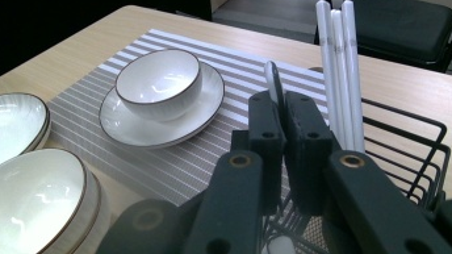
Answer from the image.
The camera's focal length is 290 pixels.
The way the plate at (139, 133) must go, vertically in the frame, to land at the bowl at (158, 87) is up.
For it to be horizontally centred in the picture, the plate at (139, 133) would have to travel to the right.
